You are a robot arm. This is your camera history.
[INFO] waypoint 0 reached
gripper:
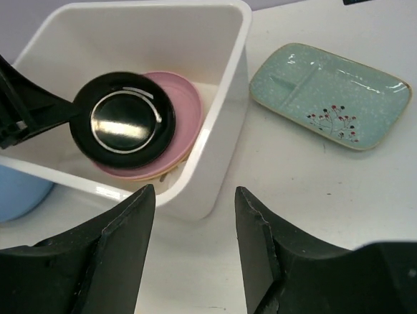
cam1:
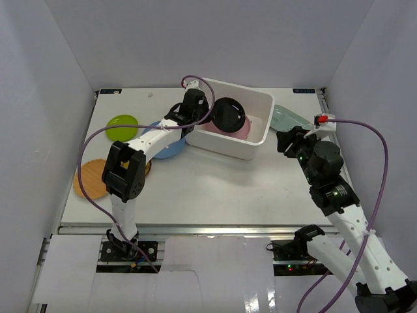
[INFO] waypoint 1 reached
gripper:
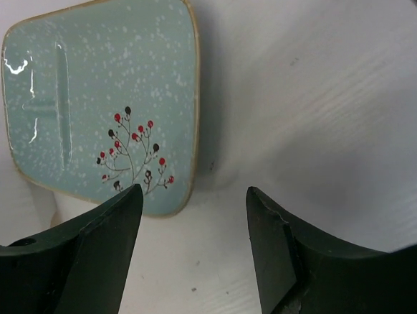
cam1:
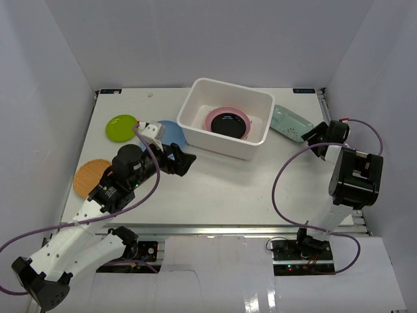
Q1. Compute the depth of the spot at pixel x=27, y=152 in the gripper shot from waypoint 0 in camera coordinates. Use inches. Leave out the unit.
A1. 17

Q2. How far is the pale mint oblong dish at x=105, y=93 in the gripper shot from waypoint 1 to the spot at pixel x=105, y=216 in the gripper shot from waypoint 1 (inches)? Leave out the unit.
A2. 5

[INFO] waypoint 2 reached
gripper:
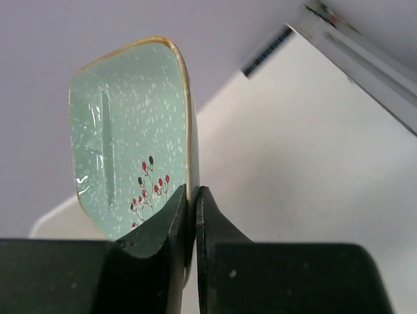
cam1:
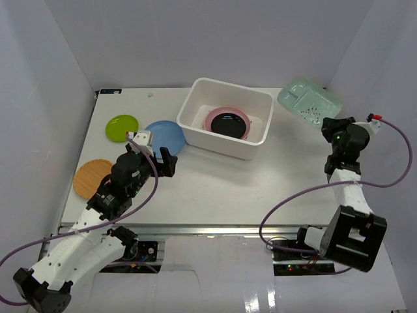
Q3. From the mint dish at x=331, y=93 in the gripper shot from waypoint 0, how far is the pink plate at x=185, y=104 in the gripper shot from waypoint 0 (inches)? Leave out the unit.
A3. 9

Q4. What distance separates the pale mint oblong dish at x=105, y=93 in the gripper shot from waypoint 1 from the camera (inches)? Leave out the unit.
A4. 8

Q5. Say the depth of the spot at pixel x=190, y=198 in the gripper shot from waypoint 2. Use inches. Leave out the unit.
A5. 5

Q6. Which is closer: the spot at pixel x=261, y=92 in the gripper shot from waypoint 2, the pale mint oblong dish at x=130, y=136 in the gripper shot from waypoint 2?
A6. pale mint oblong dish at x=130, y=136 in the gripper shot from waypoint 2

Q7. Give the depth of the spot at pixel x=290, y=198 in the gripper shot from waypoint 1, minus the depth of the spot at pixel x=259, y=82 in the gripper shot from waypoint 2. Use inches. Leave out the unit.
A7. -13

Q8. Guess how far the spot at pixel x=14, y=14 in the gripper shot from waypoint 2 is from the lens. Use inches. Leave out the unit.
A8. 16

